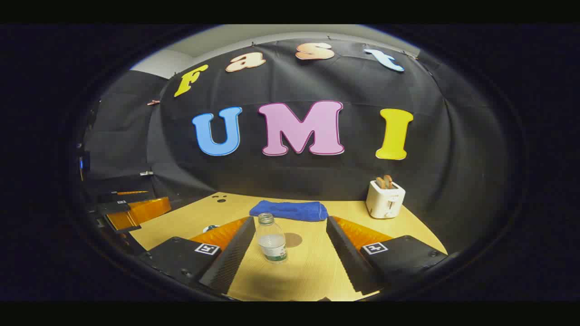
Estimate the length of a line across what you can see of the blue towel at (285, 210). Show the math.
Real size ~ 37.5 cm
Edges: (250, 210), (326, 212)
Apparent size = sqrt((326 - 250)**2 + (212 - 210)**2) = 76 px
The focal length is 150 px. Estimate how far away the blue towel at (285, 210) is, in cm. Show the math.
Depth = focal length * real size / apparent size = 150 * 37.5 / 76 = 74.0 cm
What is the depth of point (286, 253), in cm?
37.3
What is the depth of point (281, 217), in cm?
67.5
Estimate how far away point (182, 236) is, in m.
0.482
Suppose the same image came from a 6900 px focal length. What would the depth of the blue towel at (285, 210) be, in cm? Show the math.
Depth = focal length * real size / apparent size = 6900 * 37.5 / 76 = 3404.6 cm
